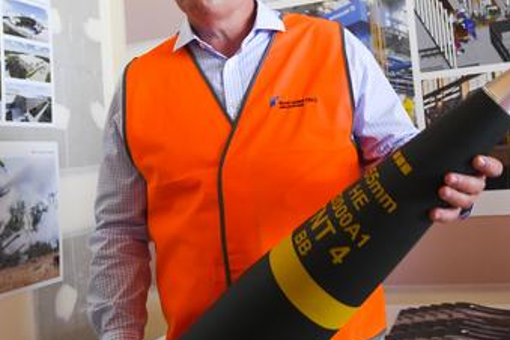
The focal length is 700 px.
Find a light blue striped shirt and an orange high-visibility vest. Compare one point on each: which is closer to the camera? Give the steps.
Light blue striped shirt: at (133, 194), depth ~ 151.1 cm
Orange high-visibility vest: at (241, 166), depth ~ 131.7 cm
Depths: 131.7 < 151.1
Answer: orange high-visibility vest
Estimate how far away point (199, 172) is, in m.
1.343
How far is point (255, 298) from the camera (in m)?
1.038
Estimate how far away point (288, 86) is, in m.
1.384
